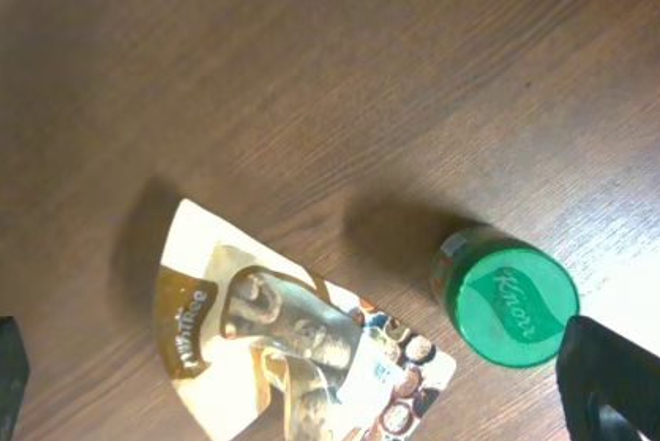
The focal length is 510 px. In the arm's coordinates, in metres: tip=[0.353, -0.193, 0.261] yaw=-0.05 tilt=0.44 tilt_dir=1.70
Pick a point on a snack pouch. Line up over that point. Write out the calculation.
Snack pouch: pixel (261, 326)
Spot straight below the gripper: (330, 209)
Gap right in the picture ≈ -0.042 m
Gap up in the picture ≈ -0.072 m
Picture right, in the arm's axes = (cos(yaw), sin(yaw)) = (cos(-0.05), sin(-0.05)) = (0.999, -0.050)
Picture up, in the arm's axes = (-sin(yaw), cos(yaw)) = (0.050, 0.999)
Move = gap right * picture right + gap up * picture up = -0.042 * (0.999, -0.050) + (-0.072) * (0.050, 0.999) = (-0.046, -0.070) m
Goal = tip + move = (0.353, -0.193) + (-0.046, -0.070) = (0.307, -0.263) m
Length of the move = sqrt((-0.046)^2 + (-0.070)^2) = 0.084 m
Lined up before moving (within 0.02 m)? 0.084 >= 0.02, so no
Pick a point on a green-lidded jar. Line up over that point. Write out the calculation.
Green-lidded jar: pixel (502, 286)
Spot straight below the gripper: (330, 209)
Gap right in the picture ≈ 0.095 m
Gap up in the picture ≈ -0.032 m
Picture right, in the arm's axes = (cos(yaw), sin(yaw)) = (cos(-0.05), sin(-0.05)) = (0.999, -0.050)
Picture up, in the arm's axes = (-sin(yaw), cos(yaw)) = (0.050, 0.999)
Move = gap right * picture right + gap up * picture up = 0.095 * (0.999, -0.050) + (-0.032) * (0.050, 0.999) = (0.093, -0.037) m
Goal = tip + move = (0.353, -0.193) + (0.093, -0.037) = (0.446, -0.230) m
Length of the move = sqrt(0.093^2 + (-0.037)^2) = 0.100 m
Lined up before moving (within 0.02 m)? 0.100 >= 0.02, so no
